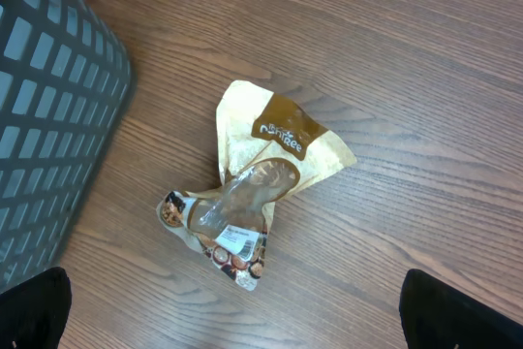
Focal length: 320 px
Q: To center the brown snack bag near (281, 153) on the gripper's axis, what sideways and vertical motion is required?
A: The sideways and vertical offset from the gripper's axis to the brown snack bag near (281, 153) is 0.051 metres right and 0.051 metres down.
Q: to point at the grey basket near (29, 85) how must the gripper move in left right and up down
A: Move 0.156 metres left and 0.029 metres up to align with the grey basket.
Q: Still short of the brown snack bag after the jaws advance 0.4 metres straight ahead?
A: No.
